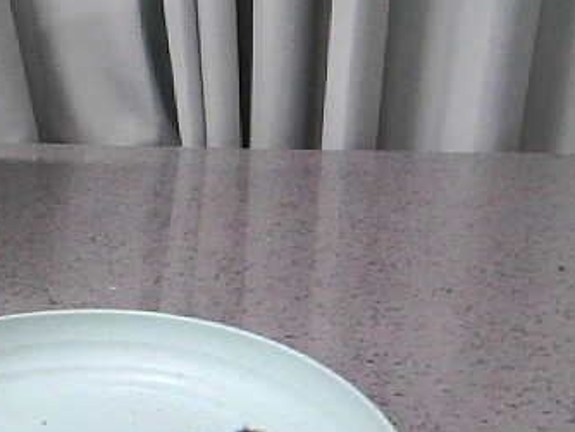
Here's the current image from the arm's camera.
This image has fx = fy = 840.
Question: Hey, which is nearer the camera, the surface at (520,162) or the surface at (451,412)?
Answer: surface at (451,412)

Question: Work out how far the surface at (164,128) is from the camera's viewpoint. Give it in mm.
Answer: 692

Question: camera to the surface at (88,16) distance pls
Give it in mm.
Answer: 664

Question: Depth to the surface at (264,400), please. Give it in mm.
Answer: 288

Question: camera to the surface at (401,37) distance pls
Give it in mm.
Answer: 692

Question: Report the depth value at the surface at (300,28). Give it in mm.
Answer: 665

